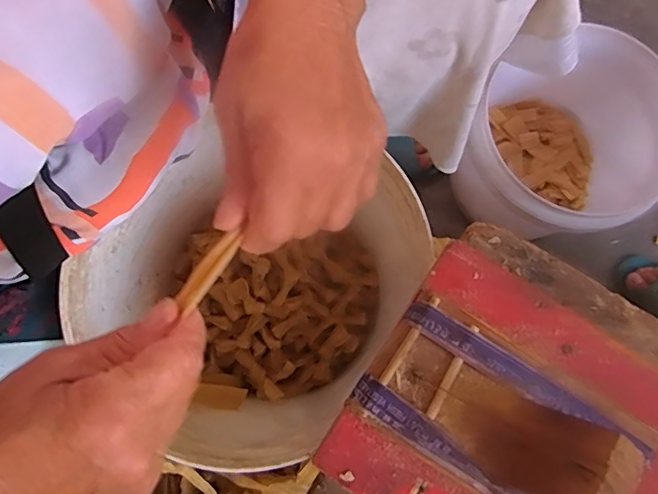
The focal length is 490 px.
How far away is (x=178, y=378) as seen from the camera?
213mm

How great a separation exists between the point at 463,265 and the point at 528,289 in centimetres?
4.5

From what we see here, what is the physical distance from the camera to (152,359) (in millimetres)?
209

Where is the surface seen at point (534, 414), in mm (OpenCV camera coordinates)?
(113, 92, 269)

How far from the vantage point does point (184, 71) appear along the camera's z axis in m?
0.359

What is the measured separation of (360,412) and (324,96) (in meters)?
0.176

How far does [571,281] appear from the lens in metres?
0.332

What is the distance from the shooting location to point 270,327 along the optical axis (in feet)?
1.996

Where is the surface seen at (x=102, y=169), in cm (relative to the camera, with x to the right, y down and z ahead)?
(-15.5, -5.3, 33.4)

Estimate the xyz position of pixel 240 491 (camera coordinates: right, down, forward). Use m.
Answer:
(-0.115, 0.316, 0.633)

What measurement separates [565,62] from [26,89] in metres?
0.449

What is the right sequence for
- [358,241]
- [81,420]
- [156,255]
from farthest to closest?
[358,241], [156,255], [81,420]

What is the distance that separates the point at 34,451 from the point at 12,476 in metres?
0.014

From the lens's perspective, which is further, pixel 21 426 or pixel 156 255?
pixel 156 255

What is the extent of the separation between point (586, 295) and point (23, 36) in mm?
360

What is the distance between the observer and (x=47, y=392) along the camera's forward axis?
19.5 centimetres

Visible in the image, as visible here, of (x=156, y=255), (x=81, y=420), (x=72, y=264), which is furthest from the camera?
(x=156, y=255)

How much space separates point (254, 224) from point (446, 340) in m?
0.136

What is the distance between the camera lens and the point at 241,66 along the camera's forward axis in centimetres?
21.9

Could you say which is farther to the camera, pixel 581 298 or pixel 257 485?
pixel 257 485

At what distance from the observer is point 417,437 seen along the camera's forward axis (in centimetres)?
27.7

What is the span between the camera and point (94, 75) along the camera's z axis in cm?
26.6

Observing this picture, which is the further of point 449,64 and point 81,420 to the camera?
point 449,64
